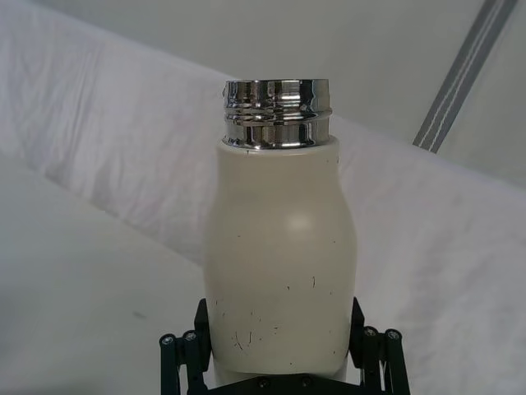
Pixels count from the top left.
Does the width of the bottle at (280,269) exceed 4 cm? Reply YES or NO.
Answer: YES
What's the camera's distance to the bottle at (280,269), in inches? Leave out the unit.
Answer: 4.5
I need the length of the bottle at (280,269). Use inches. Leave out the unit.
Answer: 4.4
